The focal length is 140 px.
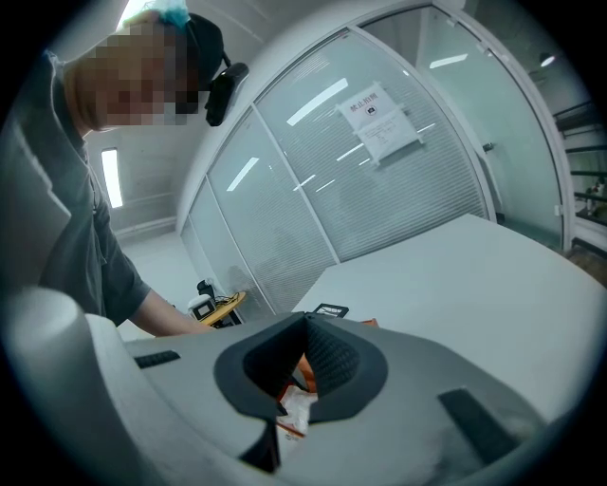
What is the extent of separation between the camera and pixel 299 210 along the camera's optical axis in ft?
3.576

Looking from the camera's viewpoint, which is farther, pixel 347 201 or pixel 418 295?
pixel 347 201

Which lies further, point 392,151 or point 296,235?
point 296,235

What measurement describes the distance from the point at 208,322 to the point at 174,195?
2.785m

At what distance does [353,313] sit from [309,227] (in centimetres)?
74.6

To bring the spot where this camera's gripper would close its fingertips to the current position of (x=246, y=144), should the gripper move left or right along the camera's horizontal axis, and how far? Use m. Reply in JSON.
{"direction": "left", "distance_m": 0.547}

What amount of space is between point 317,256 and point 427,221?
31.63 inches

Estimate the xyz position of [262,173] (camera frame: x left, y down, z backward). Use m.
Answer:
(0.369, -0.589, -1.163)

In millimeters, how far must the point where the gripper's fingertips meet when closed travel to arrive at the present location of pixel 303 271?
1159

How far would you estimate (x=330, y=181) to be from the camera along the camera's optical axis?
3.002ft

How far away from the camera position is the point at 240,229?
1520 millimetres

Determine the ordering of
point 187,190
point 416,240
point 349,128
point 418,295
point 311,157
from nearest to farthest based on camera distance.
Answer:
point 418,295 < point 416,240 < point 349,128 < point 311,157 < point 187,190

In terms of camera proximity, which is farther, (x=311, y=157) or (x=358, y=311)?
(x=311, y=157)

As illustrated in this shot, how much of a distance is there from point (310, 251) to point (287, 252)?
235mm

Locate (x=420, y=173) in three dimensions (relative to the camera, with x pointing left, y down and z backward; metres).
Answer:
(-0.664, -0.383, -0.638)

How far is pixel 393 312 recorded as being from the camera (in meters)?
0.346

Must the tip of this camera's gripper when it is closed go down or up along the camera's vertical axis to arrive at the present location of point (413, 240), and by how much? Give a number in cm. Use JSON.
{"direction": "up", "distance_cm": 5.1}

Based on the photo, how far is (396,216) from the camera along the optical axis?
2.549 ft

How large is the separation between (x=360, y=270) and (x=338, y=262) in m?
0.325

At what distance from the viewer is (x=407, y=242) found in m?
0.700

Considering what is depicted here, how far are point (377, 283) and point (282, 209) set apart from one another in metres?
0.909

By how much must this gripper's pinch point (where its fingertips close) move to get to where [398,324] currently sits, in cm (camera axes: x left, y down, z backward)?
(-25.2, 16.4, -19.2)

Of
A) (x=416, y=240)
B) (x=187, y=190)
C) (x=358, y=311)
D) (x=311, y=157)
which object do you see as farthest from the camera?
(x=187, y=190)

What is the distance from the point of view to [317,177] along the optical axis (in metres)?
0.948

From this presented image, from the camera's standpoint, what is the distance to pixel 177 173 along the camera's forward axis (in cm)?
204.8

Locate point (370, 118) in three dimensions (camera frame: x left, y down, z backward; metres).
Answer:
(-0.397, -0.733, -0.658)

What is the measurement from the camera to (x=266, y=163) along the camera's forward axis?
1.115 m
